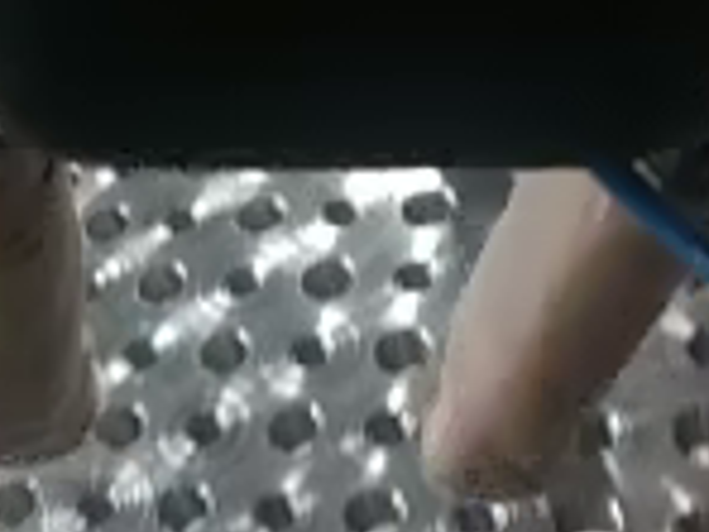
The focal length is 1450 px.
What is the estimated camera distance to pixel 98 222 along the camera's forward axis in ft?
0.820

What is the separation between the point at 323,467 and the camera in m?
0.205

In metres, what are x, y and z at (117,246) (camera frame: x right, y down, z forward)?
(-0.040, -0.003, 0.244)

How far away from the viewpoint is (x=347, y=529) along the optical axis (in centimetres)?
19.8

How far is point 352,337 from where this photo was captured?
219 millimetres

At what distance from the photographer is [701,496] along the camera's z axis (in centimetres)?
18.9

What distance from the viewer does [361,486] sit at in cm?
20.2

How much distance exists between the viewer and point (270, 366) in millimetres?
219

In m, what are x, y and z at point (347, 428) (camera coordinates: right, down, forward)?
(-0.001, 0.023, 0.209)

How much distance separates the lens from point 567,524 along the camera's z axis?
0.191 meters

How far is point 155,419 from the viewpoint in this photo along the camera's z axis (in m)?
0.218

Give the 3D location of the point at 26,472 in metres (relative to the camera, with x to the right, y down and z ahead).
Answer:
(-0.050, 0.032, 0.218)
